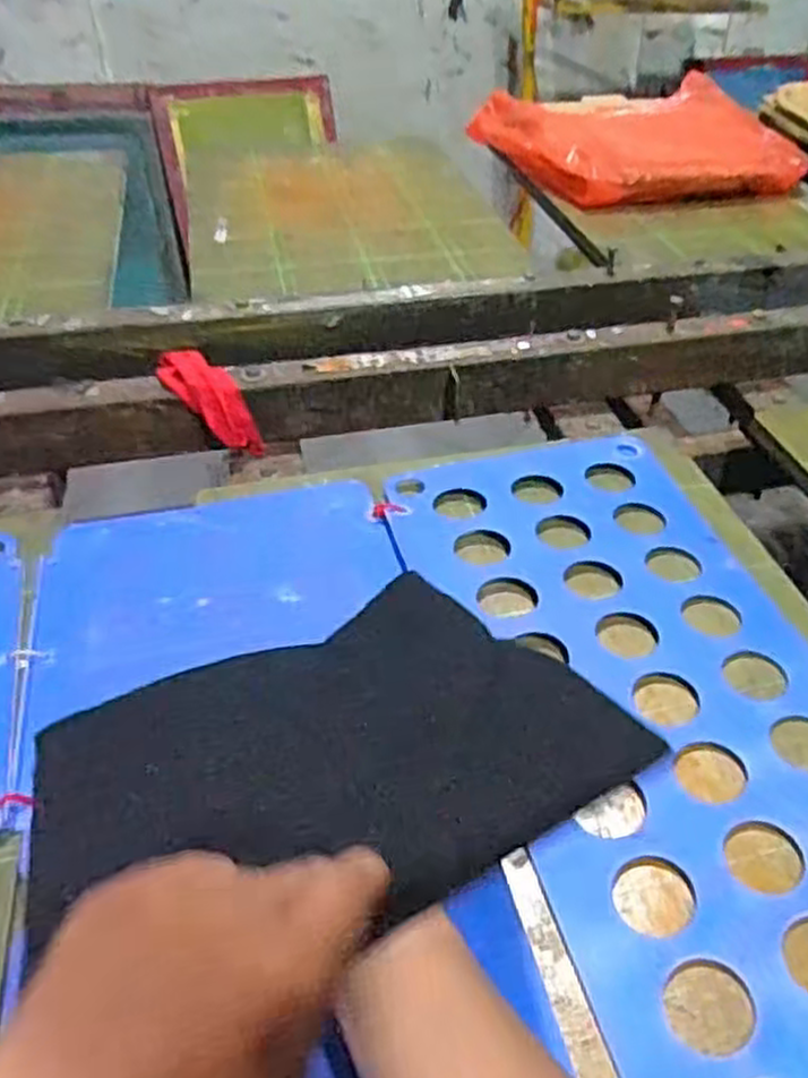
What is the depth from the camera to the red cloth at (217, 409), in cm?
70.7
